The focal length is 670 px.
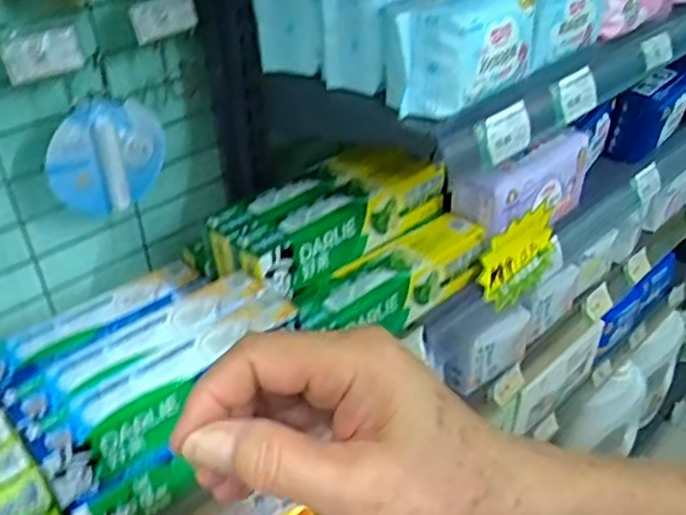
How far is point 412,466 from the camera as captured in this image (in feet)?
0.757

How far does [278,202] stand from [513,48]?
0.241m

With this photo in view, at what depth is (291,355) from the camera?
0.779ft

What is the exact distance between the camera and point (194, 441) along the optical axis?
23.9cm

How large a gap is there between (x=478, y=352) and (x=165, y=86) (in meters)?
0.458

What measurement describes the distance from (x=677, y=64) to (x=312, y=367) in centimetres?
82.9

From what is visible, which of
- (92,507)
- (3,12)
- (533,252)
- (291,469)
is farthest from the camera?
(533,252)

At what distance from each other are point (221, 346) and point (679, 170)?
86.2 centimetres

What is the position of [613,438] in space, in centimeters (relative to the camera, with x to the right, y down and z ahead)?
(57.8, 38.7, 141.3)

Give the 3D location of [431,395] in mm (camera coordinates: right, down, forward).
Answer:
(32, 50, 242)

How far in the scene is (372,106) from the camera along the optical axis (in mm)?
578

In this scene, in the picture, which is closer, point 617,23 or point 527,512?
point 527,512

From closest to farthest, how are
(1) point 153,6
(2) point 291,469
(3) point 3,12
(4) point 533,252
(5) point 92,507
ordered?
(2) point 291,469, (5) point 92,507, (3) point 3,12, (1) point 153,6, (4) point 533,252

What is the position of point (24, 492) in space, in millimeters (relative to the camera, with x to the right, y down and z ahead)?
(-188, 139, 402)

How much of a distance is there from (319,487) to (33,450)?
0.267 meters

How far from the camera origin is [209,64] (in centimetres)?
65.9

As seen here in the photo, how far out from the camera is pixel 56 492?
1.391ft

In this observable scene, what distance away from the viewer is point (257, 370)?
0.240 meters

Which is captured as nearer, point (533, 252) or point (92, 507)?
point (92, 507)

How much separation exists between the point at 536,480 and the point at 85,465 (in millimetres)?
299

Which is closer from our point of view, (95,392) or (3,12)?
(95,392)

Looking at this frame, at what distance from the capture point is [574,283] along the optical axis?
0.929 m

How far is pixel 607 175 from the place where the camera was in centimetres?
91.0
